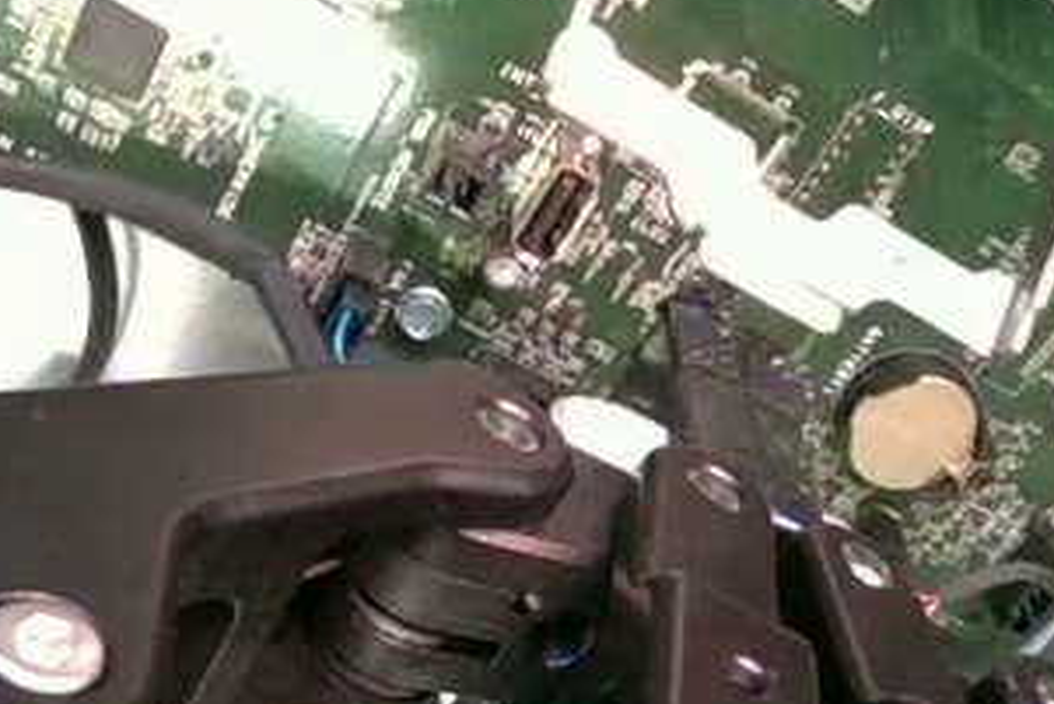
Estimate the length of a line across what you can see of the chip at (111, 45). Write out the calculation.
Actual span ≈ 1.1 cm
Edges: (76, 28), (154, 67)
Span in the image = sqrt((154 - 76)^2 + (67 - 28)^2) = 87 px
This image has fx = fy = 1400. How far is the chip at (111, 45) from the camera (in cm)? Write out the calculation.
Depth = focal length * actual span / span in the image = 1400 * 1.1 / 87 = 17.7 cm
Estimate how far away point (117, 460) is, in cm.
8.7
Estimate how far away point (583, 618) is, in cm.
11.7
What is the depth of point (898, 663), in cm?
11.4
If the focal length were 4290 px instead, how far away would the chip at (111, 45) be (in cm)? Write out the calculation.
Depth = focal length * actual span / span in the image = 4290 * 1.1 / 87 = 54.2 cm
